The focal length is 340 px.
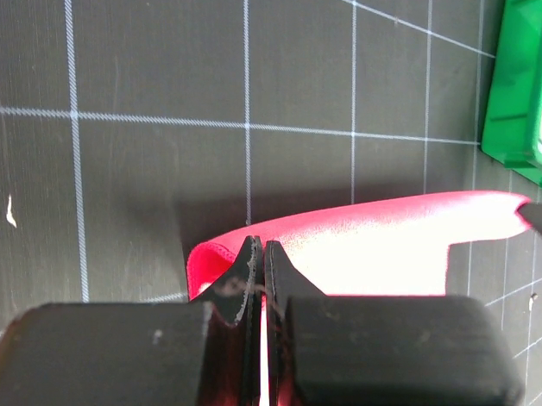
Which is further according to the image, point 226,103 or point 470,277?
point 470,277

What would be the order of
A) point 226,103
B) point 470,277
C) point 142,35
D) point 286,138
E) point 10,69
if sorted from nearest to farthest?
1. point 10,69
2. point 142,35
3. point 226,103
4. point 286,138
5. point 470,277

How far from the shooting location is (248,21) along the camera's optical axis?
22.8cm

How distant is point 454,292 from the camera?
1.333 feet

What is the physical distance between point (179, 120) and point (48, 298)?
4.78 inches

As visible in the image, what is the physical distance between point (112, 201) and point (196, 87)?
0.086 metres

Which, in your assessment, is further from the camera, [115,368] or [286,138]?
[286,138]

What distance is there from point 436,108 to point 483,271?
0.236 m

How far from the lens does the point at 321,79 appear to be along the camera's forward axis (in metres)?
0.266

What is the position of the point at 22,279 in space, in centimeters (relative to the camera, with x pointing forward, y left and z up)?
(16.7, 12.4, -3.8)

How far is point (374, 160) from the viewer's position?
1.011ft

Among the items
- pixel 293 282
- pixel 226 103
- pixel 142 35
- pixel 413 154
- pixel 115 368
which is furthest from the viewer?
pixel 413 154

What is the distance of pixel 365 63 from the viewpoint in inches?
11.53

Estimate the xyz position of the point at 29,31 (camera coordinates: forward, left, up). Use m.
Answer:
(0.163, 0.117, 0.083)

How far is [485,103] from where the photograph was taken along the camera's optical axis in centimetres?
41.4

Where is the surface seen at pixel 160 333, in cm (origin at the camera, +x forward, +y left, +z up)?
(3.2, 1.0, -1.2)

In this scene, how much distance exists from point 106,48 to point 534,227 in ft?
1.185

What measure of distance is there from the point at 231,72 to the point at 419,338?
0.720 ft

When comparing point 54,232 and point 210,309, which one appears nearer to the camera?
point 210,309

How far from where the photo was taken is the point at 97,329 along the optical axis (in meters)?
0.032

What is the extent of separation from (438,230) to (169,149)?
0.202 m

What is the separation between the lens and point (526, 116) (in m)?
0.364

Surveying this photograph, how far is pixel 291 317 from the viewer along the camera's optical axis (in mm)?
35
